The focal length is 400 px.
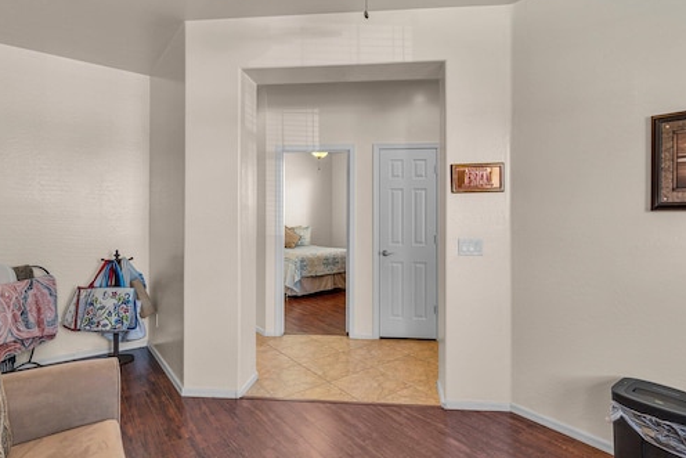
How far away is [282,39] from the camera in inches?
111

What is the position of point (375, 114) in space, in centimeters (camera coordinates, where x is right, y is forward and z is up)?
(36, 420, 124)

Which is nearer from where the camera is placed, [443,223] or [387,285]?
[443,223]

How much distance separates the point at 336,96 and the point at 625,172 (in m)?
2.92

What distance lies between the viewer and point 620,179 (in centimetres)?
211

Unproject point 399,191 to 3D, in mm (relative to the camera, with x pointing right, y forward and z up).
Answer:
(608, 4211, 408)

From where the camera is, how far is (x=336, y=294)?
6.52 meters

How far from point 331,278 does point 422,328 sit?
8.14 feet

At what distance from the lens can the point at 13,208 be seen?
348 centimetres

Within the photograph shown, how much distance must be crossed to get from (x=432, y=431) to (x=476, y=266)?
1.06 m

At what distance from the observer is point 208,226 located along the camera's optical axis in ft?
9.59

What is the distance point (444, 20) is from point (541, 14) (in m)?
0.61

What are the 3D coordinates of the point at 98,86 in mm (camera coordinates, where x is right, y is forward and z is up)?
(-2276, 3766, 1342)

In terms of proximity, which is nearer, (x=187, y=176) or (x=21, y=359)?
(x=187, y=176)

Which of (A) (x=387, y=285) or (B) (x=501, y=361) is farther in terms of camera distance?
(A) (x=387, y=285)

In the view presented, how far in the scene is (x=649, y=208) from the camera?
79.1 inches

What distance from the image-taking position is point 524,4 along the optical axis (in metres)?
2.47

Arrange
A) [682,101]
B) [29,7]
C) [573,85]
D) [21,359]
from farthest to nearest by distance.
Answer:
[21,359], [29,7], [573,85], [682,101]

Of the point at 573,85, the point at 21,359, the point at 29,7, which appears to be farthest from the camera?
the point at 21,359

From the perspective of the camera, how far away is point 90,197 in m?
3.81

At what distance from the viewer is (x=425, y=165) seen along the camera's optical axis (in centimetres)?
414

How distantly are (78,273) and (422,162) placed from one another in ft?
11.4

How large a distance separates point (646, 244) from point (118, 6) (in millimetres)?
3556
